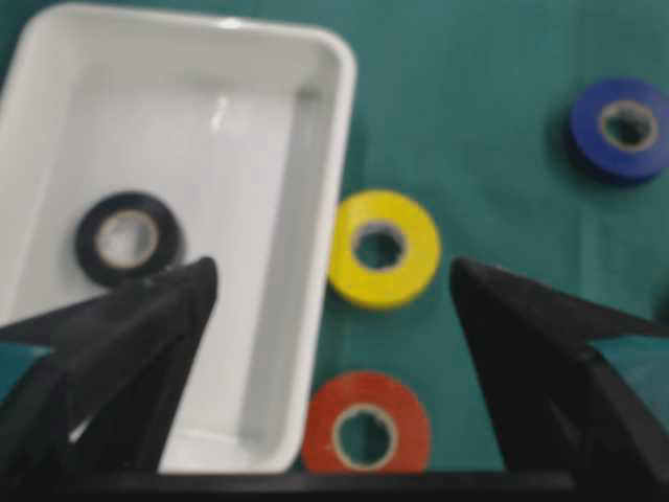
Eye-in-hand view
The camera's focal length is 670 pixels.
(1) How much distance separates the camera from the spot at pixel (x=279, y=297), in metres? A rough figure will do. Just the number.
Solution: 0.42
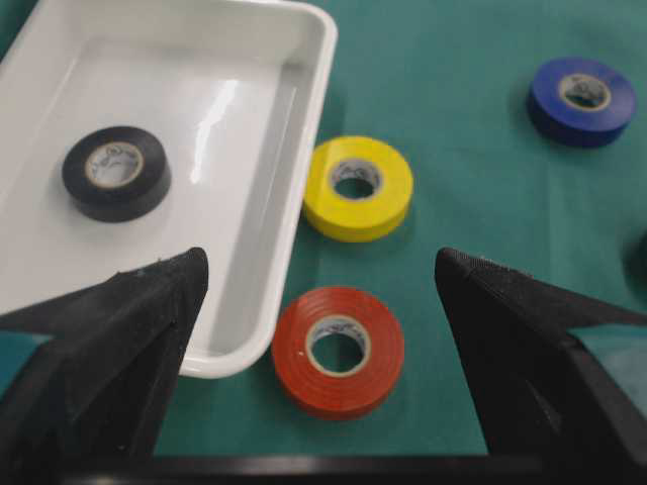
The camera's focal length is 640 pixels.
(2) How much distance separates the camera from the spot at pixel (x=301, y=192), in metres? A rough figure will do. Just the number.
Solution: 0.39
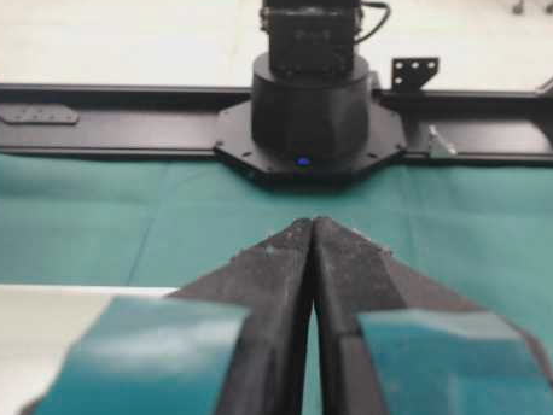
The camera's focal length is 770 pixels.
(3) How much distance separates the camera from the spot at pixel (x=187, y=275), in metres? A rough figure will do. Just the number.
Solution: 0.66
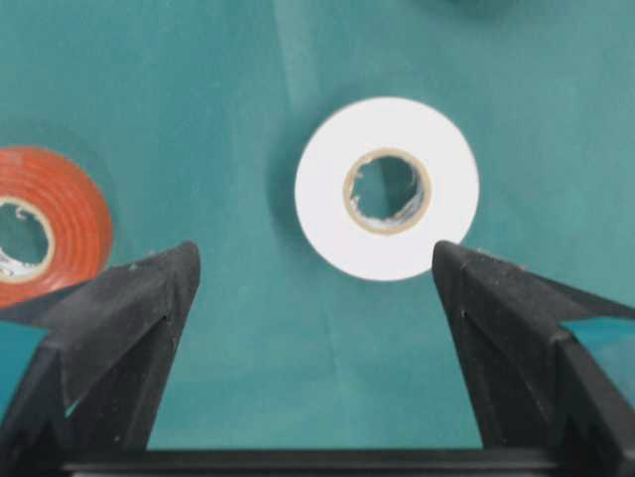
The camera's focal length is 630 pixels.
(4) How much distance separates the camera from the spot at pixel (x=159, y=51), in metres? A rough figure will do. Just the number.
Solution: 0.26
